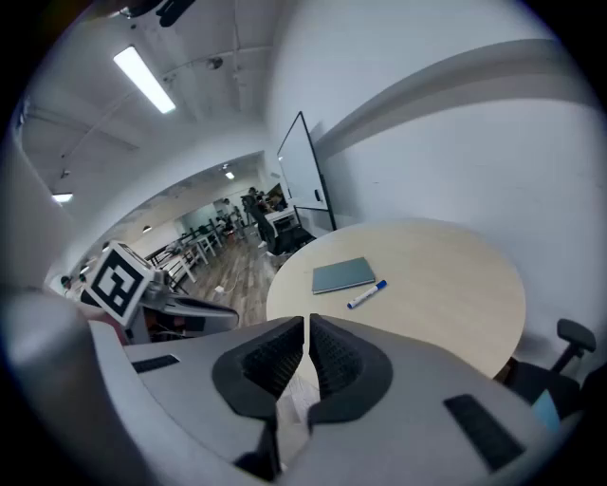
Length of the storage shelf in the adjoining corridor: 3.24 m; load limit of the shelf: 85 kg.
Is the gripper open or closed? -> Nearly closed
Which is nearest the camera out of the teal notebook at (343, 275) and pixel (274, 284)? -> the teal notebook at (343, 275)
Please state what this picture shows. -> The picture shows a gripper in front of a round, light wood table holding a notebook and a marker, with an office-like room in the background.
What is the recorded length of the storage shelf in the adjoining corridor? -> 3.24 m
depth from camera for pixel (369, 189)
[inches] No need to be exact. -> 47in
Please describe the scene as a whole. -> A wide-angle camera looks past a grey gripper with black fingers towards a round, pale table on which a grey-green notebook and a blue and white marker rest. A whiteboard stands near the white wall beyond the table. Desks and black office chairs occupy the room in the background, which has a wood-look floor and ceiling lights.
